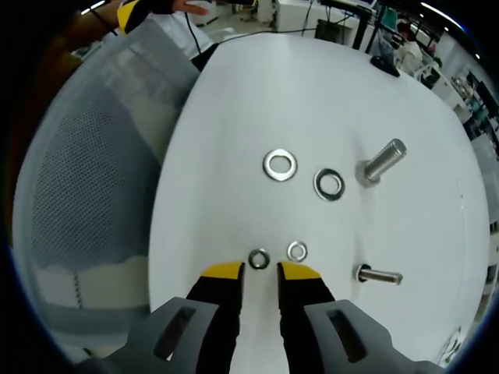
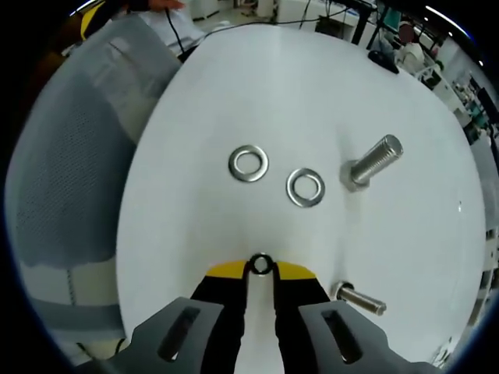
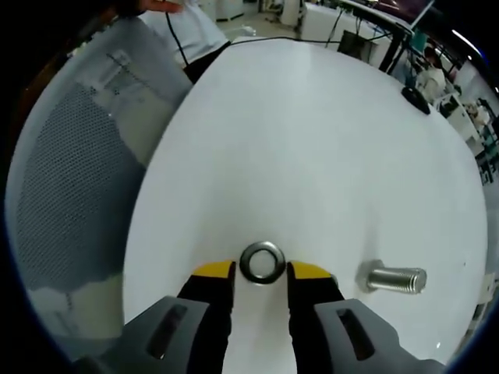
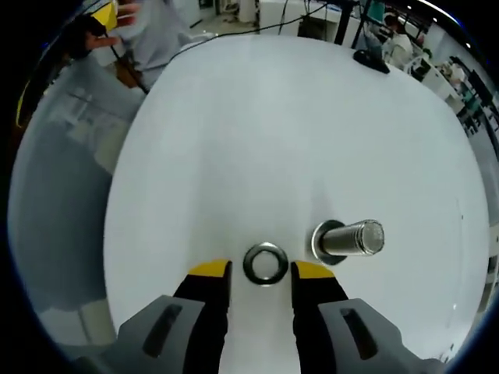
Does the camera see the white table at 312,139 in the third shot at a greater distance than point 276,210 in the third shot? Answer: Yep.
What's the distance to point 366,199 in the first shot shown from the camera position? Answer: Approx. 15.3 centimeters.
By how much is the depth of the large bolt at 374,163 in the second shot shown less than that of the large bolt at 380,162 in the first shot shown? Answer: 2.3 centimeters.
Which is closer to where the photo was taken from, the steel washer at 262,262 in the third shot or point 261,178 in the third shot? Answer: The steel washer at 262,262 in the third shot.
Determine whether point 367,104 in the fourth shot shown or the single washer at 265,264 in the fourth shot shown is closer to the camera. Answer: The single washer at 265,264 in the fourth shot shown.
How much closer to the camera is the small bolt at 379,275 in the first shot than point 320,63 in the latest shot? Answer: 12.4 centimeters.
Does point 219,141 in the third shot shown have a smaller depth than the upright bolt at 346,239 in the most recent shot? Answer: Nope.
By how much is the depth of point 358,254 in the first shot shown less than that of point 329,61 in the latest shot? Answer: 8.9 centimeters.
